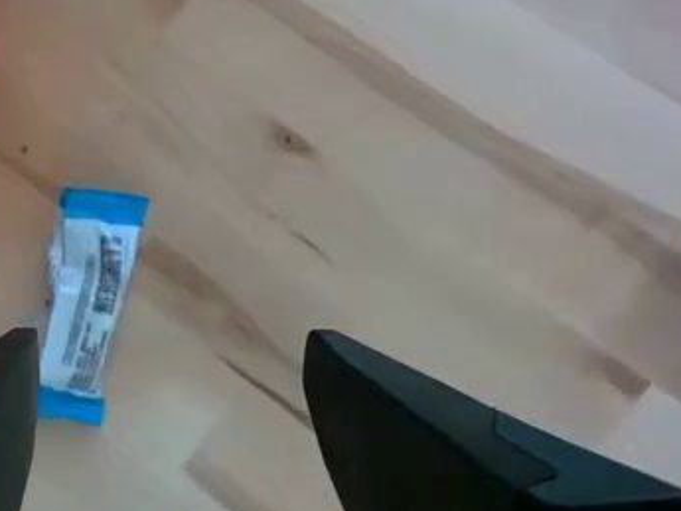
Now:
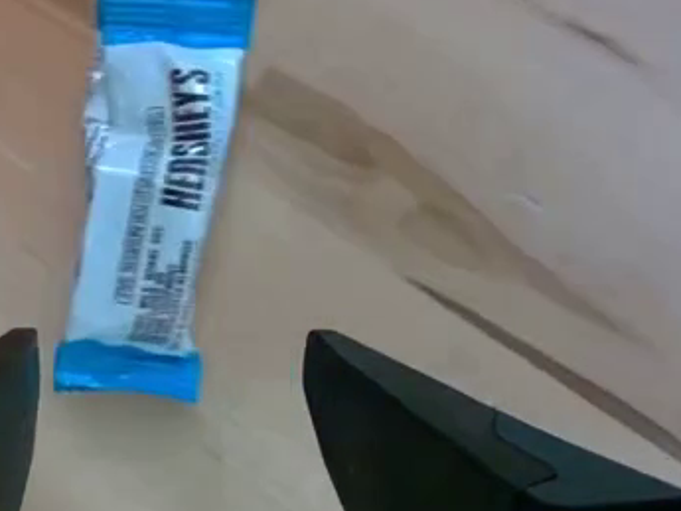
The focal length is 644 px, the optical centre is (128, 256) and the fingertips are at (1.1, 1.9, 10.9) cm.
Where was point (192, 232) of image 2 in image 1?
[108, 325]
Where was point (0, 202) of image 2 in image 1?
out of view
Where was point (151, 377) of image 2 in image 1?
[76, 410]
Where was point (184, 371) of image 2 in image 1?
[95, 407]
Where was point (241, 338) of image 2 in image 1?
[129, 388]
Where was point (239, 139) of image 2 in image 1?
[135, 275]
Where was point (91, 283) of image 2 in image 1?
[50, 352]
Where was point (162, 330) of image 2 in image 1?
[87, 382]
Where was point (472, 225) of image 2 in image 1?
[251, 329]
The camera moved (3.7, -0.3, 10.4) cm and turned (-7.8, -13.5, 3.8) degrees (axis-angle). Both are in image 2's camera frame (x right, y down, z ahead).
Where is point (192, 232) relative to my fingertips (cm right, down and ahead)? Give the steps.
Same point in image 1: (108, 325)
Lens distortion: small
Without the rotation = (108, 325) rotated by (7.8, 13.5, -3.8) degrees = (263, 233)
Shift in x = 263 - 192 = 71 px
Pixels from centre = 263 - 128 = 135 px
Depth = (focal length * move right - pixels from centre * move ahead) / shift = (644 * 3.7 - 135 * 10.4) / 71 = (2382.8 - 1404) / 71 = 978.8 / 71 = 13.8 cm
Right of the camera = (x - centre x) * depth / focal length = (192 - 128) * 13.8 / 644 = 1.4 cm
Down from the camera = (y - centre y) * depth / focal length = (232 - 256) * 13.8 / 644 = -0.5 cm
From the fingertips = (right, down, depth) - fingertips = (1.4, -0.5, 13.8) - (1.1, 1.9, 10.9) = (0.3, -2.4, 2.9) cm
Would the fingertips close on that exact spot? no
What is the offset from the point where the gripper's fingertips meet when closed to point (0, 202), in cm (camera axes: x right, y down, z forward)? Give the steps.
Same point in image 1: out of view, so can't triangulate
Depth by eye: about 16.8 cm
Right of the camera = (x - centre x) * depth / focal length = (0 - 128) * 16.8 / 644 = -3.3 cm
Down from the camera = (y - centre y) * depth / focal length = (202 - 256) * 16.8 / 644 = -1.4 cm
From the fingertips = (right, down, depth) - fingertips = (-3.3, -1.4, 16.8) - (1.1, 1.9, 10.9) = (-4.4, -3.3, 5.9) cm
Would the fingertips close on that exact spot? no
